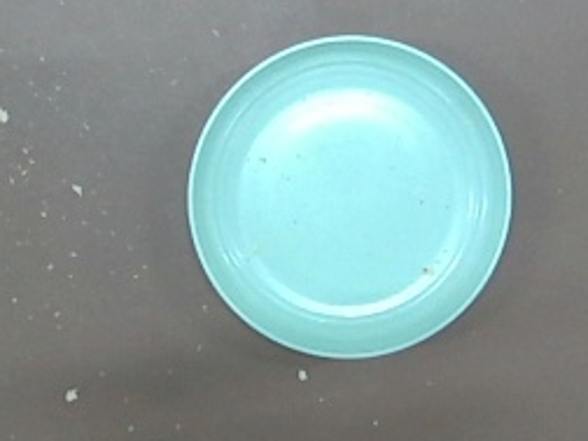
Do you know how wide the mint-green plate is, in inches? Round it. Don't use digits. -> eight inches
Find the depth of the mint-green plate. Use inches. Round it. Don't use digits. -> twenty-three inches
